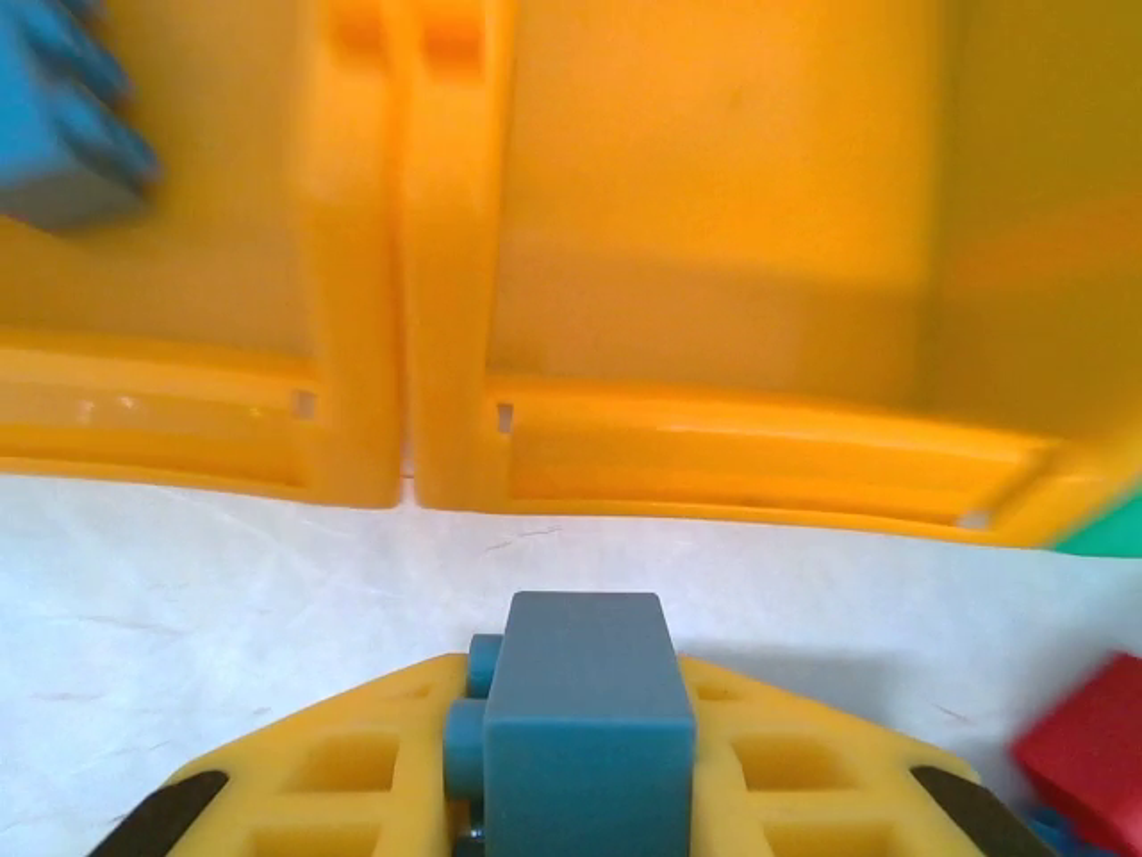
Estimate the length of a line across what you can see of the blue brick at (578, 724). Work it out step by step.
Real size ≈ 1.9 cm
Endpoints: (484, 724), (695, 724)
Apparent size = 695 − 484 = 211 px
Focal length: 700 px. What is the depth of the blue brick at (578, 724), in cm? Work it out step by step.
Depth = focal length × real size ÷ apparent size = 700 × 1.9 ÷ 211 = 6.3 cm
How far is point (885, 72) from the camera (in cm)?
15.7
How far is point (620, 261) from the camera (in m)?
0.152
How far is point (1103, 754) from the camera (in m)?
0.153
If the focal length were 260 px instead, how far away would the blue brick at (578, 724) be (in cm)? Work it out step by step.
Depth = focal length × real size ÷ apparent size = 260 × 1.9 ÷ 211 = 2.3 cm
